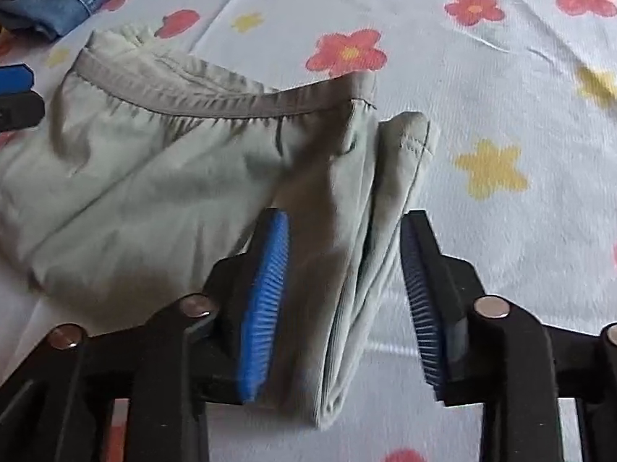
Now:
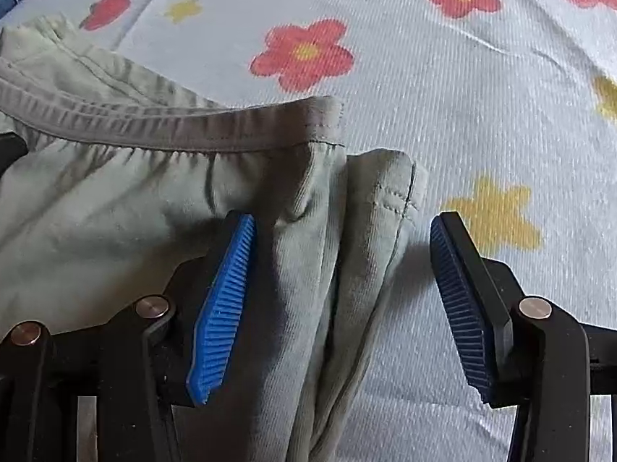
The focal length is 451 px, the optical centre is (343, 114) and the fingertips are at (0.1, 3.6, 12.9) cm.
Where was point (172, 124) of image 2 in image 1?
[249, 100]
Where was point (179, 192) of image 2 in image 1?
[256, 144]
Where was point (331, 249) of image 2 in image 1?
[368, 174]
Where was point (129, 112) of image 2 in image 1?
[209, 96]
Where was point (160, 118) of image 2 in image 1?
[238, 97]
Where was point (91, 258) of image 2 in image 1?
[183, 197]
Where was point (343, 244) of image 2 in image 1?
[377, 176]
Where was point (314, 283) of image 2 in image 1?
[356, 195]
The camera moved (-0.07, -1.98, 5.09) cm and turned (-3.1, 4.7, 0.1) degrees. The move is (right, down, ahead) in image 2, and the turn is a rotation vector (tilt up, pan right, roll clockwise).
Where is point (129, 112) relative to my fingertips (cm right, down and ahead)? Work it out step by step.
Same point in image 1: (209, 96)
Lens distortion: large, but it has little effect on this depth
With the camera's turn undone = (209, 96) rotated by (3.1, -4.7, -0.1) degrees = (167, 71)
Shift in y = 71 - 112 = -41 px
Pixels from centre = 71 - 114 = -43 px
Depth = (focal length · move down - pixels from centre · move ahead) / shift = (451 · (-1.98) - (-43) · 5.09) / (-41) = (-892.98 - (-218.87)) / (-41) = -674.11 / (-41) = 16.4 cm
Right of the camera ≈ -8.4 cm
Down from the camera ≈ -0.1 cm
From the fingertips = (right, down, depth) - fingertips = (-8.4, -0.1, 16.4) - (0.1, 3.6, 12.9) = (-8.5, -3.7, 3.5) cm
Would closing now pinch that exact spot? no
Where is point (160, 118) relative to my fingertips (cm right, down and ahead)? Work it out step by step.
Same point in image 1: (238, 97)
Lens distortion: small
With the camera's turn undone = (238, 97) rotated by (3.1, -4.7, -0.1) degrees = (198, 72)
Shift in y = 72 - 118 = -46 px
Pixels from centre = 72 - 114 = -42 px
Depth = (focal length · move down - pixels from centre · move ahead) / shift = (451 · (-1.98) - (-42) · 5.09) / (-46) = (-892.98 - (-213.78)) / (-46) = -679.2 / (-46) = 14.8 cm
Right of the camera ≈ -6.4 cm
Down from the camera ≈ 0.1 cm
From the fingertips = (right, down, depth) - fingertips = (-6.4, 0.1, 14.8) - (0.1, 3.6, 12.9) = (-6.5, -3.5, 1.9) cm
Would closing now pinch that exact spot? no
